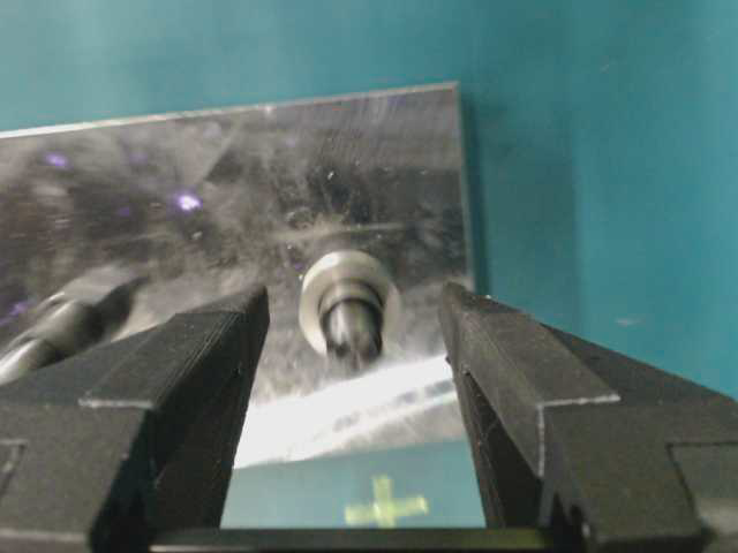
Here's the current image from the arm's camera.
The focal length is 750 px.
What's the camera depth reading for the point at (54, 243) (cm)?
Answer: About 19.6 cm.
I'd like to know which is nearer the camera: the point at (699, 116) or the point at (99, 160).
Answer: The point at (99, 160).
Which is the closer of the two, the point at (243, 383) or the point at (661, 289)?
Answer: The point at (243, 383).
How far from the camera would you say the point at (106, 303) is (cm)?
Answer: About 19.2 cm.
